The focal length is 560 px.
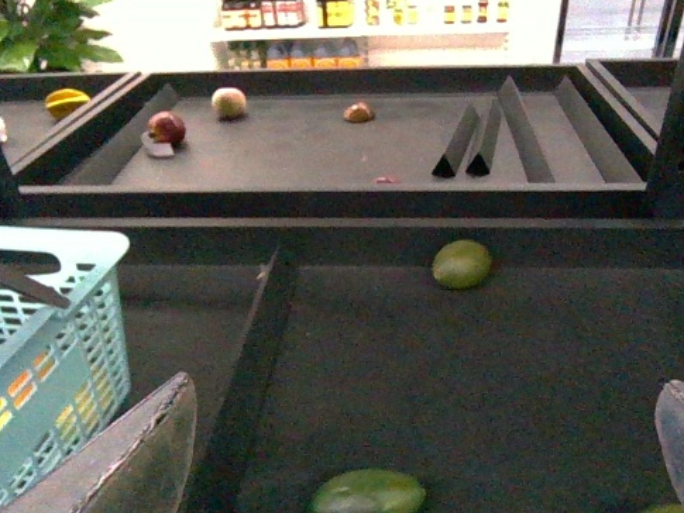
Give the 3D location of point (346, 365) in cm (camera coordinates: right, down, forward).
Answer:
(0.6, 13.4, 68.4)

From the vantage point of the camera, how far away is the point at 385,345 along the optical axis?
70.6 cm

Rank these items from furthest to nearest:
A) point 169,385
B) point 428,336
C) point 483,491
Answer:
point 428,336 > point 483,491 > point 169,385

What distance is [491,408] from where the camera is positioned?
1.988 feet

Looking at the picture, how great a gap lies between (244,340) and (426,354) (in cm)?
22.1

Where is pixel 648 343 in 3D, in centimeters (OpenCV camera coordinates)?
(38.2, 10.9, 67.2)

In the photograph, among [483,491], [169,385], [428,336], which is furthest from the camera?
[428,336]

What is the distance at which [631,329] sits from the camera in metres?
0.70

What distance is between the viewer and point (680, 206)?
32.03 inches

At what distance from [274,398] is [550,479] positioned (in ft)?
1.02

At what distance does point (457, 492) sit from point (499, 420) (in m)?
0.11

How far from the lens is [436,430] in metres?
0.59

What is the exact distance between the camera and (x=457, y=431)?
581 millimetres

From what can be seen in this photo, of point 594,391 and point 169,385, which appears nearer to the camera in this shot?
point 169,385

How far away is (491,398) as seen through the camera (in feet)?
2.03

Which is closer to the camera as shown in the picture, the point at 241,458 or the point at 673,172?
the point at 241,458

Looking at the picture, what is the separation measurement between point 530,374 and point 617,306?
190 mm

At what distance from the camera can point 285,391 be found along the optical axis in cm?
65.7

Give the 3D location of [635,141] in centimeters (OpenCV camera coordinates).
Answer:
(53.1, -20.8, 98.4)

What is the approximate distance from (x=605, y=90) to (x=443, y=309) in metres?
0.77

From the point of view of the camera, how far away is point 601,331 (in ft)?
2.29

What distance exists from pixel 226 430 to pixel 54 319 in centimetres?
18.8
